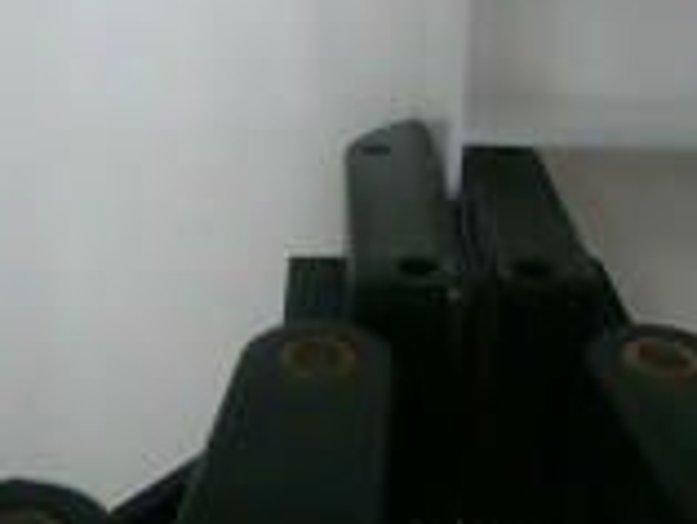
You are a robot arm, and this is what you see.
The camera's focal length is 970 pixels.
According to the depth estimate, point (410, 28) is 183mm from the camera.
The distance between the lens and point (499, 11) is 184mm.
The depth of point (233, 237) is 191mm.
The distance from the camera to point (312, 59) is 185mm.
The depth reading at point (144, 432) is 199mm.
